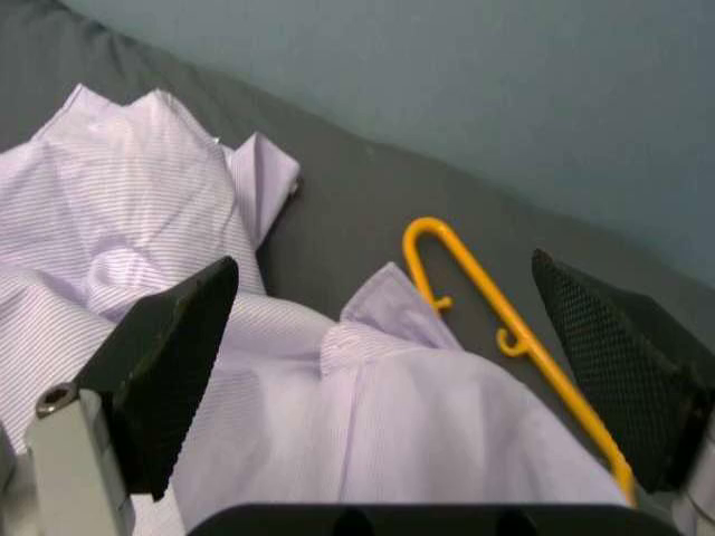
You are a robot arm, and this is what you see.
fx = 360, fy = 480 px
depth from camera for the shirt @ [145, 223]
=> 8.7 in
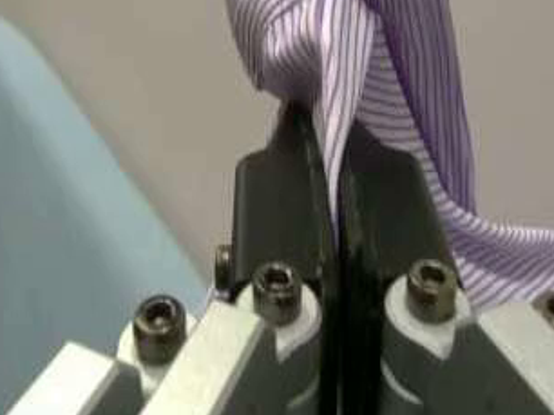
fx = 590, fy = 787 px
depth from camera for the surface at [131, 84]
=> 41.5 in
